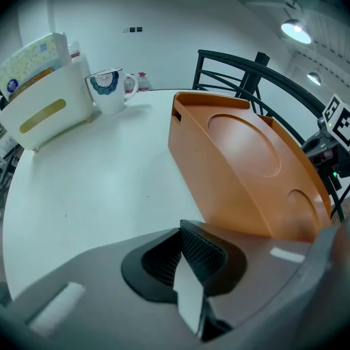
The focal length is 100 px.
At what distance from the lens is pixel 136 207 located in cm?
11.4

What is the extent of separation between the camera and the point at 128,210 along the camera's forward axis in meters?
0.111

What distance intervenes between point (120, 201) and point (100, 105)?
0.202 meters

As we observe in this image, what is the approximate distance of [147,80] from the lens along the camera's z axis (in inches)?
63.55

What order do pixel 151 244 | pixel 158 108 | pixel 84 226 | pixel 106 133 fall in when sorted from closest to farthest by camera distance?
pixel 151 244, pixel 84 226, pixel 106 133, pixel 158 108

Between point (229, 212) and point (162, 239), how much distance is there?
67 mm

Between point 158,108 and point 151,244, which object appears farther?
point 158,108

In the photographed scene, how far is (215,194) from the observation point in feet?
0.331

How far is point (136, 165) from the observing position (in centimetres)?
14.0

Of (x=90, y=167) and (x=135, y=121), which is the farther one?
(x=135, y=121)

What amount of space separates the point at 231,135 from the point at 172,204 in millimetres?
112

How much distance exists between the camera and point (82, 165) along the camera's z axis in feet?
0.424

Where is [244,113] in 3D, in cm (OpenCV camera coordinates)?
(11.0, -9.9, 13.1)

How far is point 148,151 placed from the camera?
153 mm

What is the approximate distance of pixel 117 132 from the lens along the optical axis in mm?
168

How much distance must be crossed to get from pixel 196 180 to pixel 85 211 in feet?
0.468

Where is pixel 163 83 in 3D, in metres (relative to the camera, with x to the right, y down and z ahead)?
(-0.247, -1.867, 1.693)
